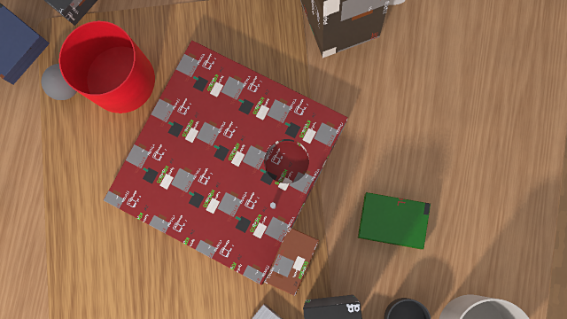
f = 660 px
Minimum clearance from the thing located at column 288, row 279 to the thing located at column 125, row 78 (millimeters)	231 millimeters
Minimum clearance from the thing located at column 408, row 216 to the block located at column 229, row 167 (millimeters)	56 millimeters
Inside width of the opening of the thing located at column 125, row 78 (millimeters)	80 millimeters
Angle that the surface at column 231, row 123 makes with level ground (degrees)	0 degrees
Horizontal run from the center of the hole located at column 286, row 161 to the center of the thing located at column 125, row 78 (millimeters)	225 millimeters
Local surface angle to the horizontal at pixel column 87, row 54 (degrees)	89 degrees
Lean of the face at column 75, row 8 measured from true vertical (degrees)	0 degrees
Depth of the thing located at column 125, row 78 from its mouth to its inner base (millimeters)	82 millimeters
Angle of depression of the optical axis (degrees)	81 degrees
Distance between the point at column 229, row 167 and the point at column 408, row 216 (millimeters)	208 millimeters
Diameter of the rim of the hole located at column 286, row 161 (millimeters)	51 millimeters
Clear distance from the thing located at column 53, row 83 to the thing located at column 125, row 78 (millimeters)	5 millimeters
